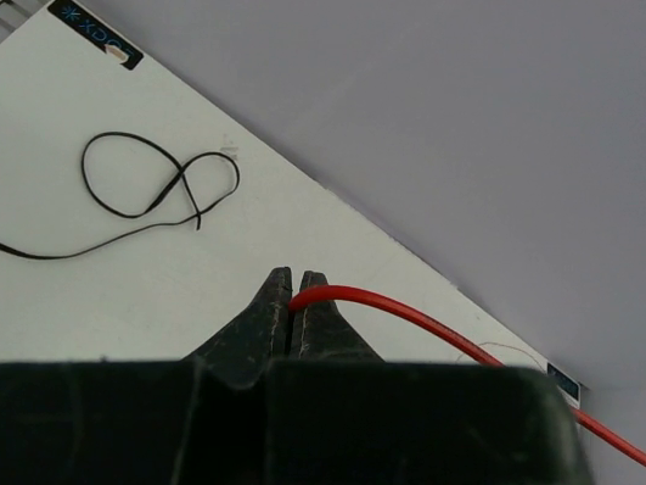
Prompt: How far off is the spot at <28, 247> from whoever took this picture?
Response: 46.1 centimetres

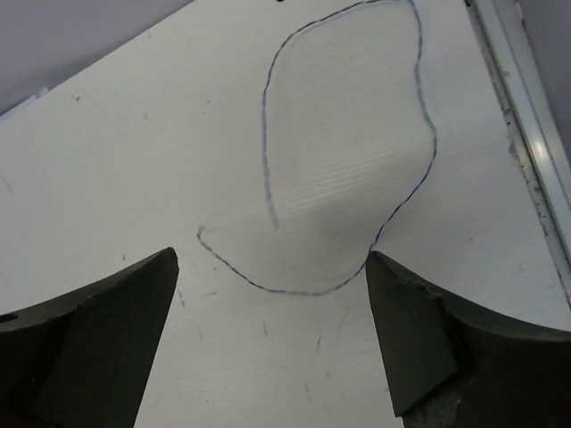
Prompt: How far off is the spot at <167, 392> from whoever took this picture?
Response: 32.3 centimetres

